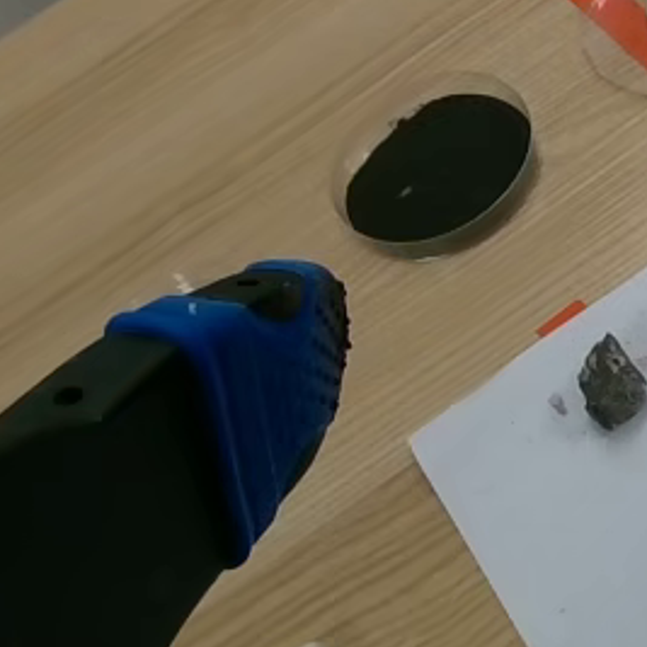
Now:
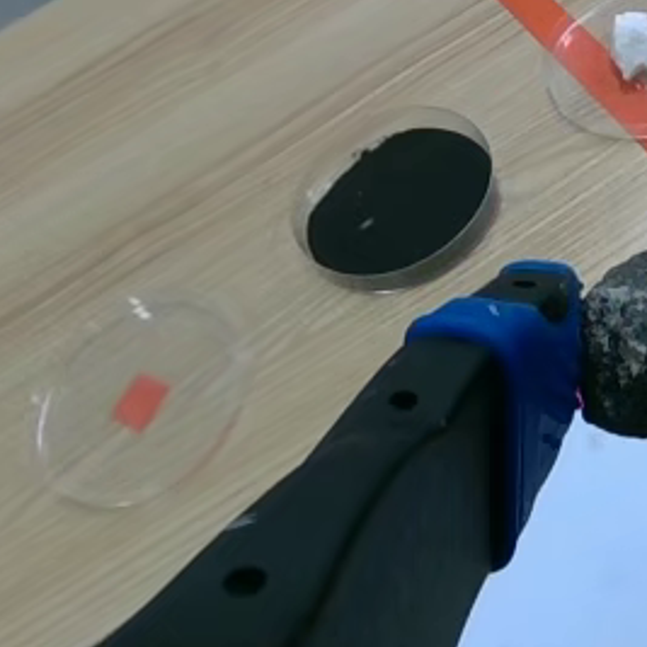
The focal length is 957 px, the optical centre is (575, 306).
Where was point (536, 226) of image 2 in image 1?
[577, 188]
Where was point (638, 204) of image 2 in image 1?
out of view
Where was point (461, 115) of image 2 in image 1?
[498, 79]
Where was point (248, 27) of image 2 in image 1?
[278, 2]
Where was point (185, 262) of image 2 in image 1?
[226, 237]
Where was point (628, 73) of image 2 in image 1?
out of view
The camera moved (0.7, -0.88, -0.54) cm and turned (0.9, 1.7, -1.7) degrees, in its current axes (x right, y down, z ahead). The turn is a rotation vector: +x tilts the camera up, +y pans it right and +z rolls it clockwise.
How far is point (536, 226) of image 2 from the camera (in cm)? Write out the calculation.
Match in image 1: (577, 188)
Lens distortion: small
Without the rotation = (577, 188) rotated by (-0.9, -1.7, 1.7) degrees = (552, 203)
Disparity in y = 203 - 226 = -23 px
Pixels from centre = 203 - 306 = -103 px
Depth = (focal length * move down - pixels from centre * move ahead) / disparity = (957 * (-0.88) - (-103) * (-0.54)) / (-23) = (-842.16 - 55.62) / (-23) = -897.78 / (-23) = 39.0 cm
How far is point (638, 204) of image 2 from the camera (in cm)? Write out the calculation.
Match in image 1: out of view, so can't triangulate
Estimated depth ≈ 37.4 cm
